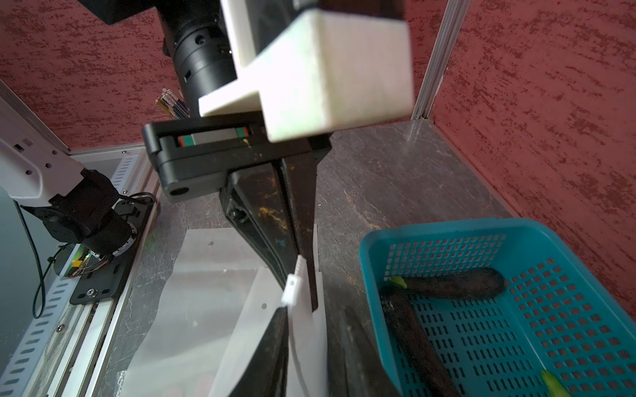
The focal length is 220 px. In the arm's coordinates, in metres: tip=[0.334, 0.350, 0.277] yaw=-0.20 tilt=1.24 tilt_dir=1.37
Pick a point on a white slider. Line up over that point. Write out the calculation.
White slider: at (291, 285)
Spot straight below the gripper: (314, 392)
Gap right in the picture ≈ -0.011 m
Gap up in the picture ≈ 0.013 m
Picture right, in the arm's axes = (cos(yaw), sin(yaw)) = (cos(-0.20), sin(-0.20)) = (0.980, -0.199)
Picture up, in the arm's axes = (-sin(yaw), cos(yaw)) = (0.199, 0.980)
Move = gap right * picture right + gap up * picture up = -0.011 * (0.980, -0.199) + 0.013 * (0.199, 0.980) = (-0.008, 0.015) m
New position = tip + move = (0.334, 0.350) + (-0.008, 0.015) = (0.326, 0.365) m
Length of the move = sqrt((-0.008)^2 + 0.015^2) = 0.017 m
Lined up to begin with (within 0.02 m)? 0.017 < 0.02, so yes
